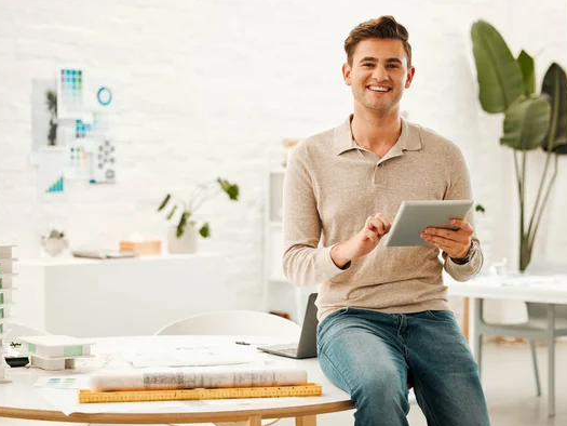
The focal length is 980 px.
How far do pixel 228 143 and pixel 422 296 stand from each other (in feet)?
13.0

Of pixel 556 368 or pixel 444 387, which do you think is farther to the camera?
pixel 556 368

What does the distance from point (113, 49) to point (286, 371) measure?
12.8 ft

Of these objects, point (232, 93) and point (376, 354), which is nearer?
point (376, 354)

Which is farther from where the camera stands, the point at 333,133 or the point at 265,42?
the point at 265,42

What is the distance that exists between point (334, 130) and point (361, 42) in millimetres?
261

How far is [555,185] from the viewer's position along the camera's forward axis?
763 centimetres

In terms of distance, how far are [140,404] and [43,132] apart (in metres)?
3.61

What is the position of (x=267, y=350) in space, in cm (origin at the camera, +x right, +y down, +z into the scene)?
(-4, 37, 263)

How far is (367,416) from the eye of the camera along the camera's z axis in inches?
83.3

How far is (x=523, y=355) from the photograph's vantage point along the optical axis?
23.1 ft

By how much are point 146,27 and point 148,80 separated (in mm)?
318

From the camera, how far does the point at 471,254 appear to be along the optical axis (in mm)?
2547

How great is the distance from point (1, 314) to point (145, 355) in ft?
1.27

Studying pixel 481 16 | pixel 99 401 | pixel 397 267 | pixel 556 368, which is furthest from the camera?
pixel 481 16

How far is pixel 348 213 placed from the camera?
8.64ft

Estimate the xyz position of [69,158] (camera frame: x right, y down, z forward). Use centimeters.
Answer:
(-121, -31, 551)

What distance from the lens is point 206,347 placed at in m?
2.69

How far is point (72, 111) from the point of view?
18.1 feet

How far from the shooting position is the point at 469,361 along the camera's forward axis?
2404mm

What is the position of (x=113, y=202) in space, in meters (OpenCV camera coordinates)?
(-1.00, -0.06, 5.77)

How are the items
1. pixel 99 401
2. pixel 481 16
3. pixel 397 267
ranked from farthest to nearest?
pixel 481 16
pixel 397 267
pixel 99 401

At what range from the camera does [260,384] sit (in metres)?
2.18
